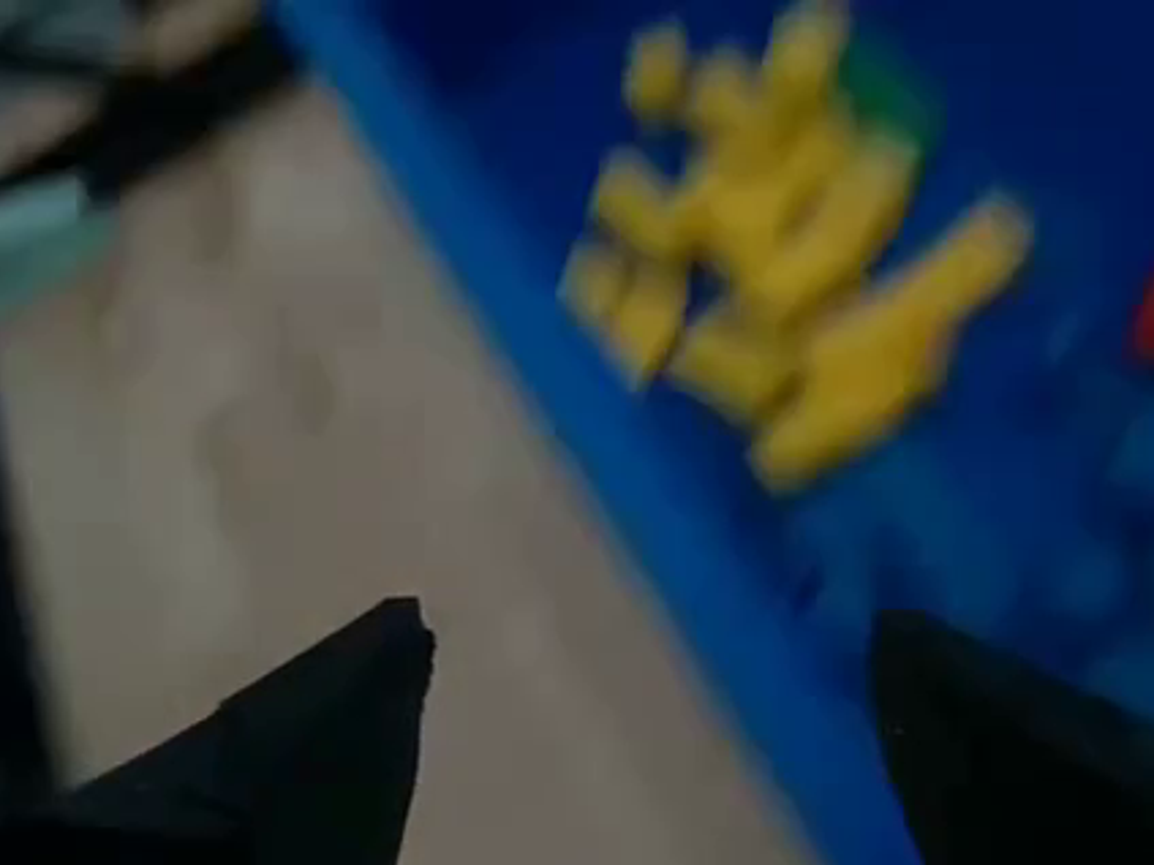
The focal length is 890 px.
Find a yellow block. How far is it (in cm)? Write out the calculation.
Pixel: (733, 368)
Endpoints: (715, 406), (751, 336)
Span in the image = √((751 − 715)² + (406 − 336)²) = 79 px
True span ≈ 3.8 cm
Depth = focal length × true span ÷ span in the image = 890 × 3.8 ÷ 79 = 42.8 cm
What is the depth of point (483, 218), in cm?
24.0
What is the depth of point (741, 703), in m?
0.17
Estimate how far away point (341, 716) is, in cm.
7.5
